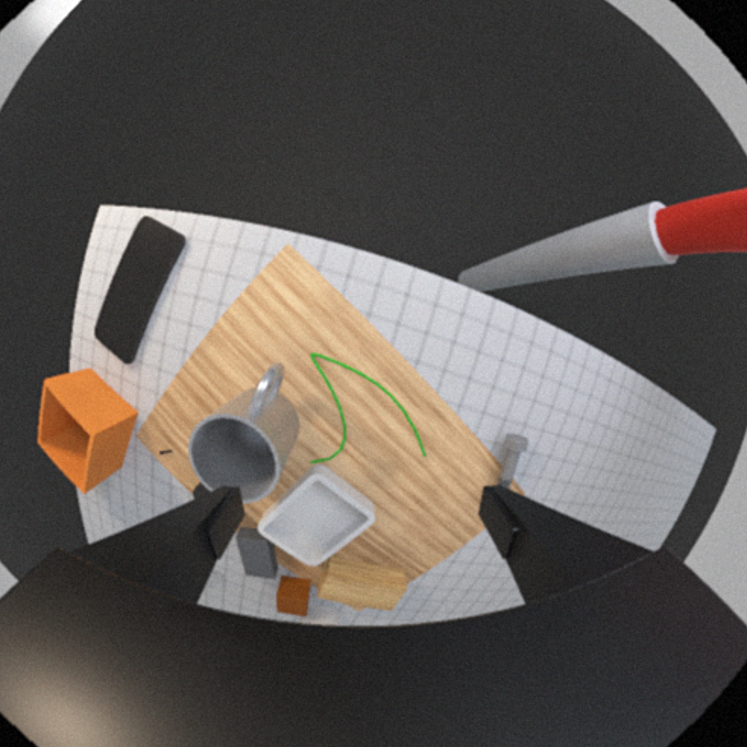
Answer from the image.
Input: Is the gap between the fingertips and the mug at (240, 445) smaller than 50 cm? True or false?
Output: true
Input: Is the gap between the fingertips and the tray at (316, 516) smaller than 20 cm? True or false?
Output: false
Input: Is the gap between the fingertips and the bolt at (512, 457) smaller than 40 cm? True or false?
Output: true
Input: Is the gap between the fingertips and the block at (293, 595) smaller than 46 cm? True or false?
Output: true
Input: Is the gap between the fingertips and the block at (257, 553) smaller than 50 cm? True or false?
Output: true
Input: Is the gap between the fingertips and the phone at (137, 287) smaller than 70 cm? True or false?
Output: true
